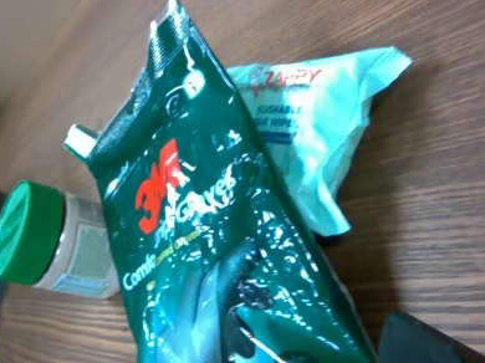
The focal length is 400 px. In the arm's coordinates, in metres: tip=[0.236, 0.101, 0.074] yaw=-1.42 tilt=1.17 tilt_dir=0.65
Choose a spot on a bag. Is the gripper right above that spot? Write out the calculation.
Bag: pixel (246, 326)
Where the gripper would land: (342, 352)
Gap right in the picture ≈ -0.035 m
Gap up in the picture ≈ 0.012 m
Picture right, in the arm's axes = (cos(yaw), sin(yaw)) = (cos(-1.42), sin(-1.42)) = (0.150, -0.989)
Picture up, in the arm's axes = (-sin(yaw), cos(yaw)) = (0.989, 0.150)
Move = gap right × picture right + gap up × picture up = -0.035 × (0.150, -0.989) + 0.012 × (0.989, 0.150) = (0.007, 0.036) m
Goal = tip + move = (0.236, 0.101) + (0.007, 0.036) = (0.243, 0.137) m
Distance to move = √(0.007² + 0.036²) = 0.037 m
Lined up (within 0.02 m)? 0.037 ≥ 0.02, so no
